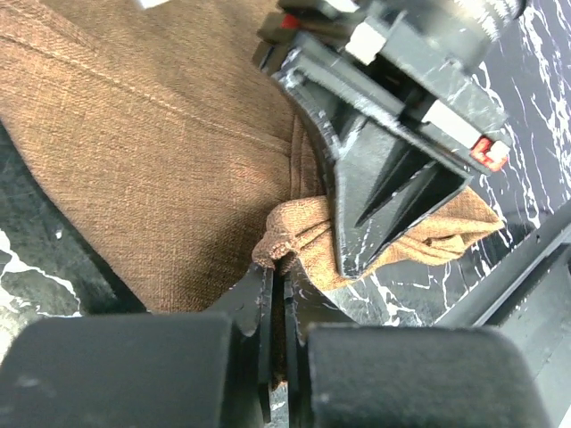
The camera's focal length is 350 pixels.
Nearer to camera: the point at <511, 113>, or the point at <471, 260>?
point at <471, 260>
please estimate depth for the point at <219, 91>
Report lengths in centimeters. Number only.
17.8
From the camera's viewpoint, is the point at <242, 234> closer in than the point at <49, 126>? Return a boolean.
False
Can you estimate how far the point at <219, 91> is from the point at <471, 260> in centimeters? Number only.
23.2
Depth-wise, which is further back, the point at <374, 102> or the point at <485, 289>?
point at <485, 289>
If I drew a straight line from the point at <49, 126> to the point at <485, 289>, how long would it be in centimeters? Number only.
31.6
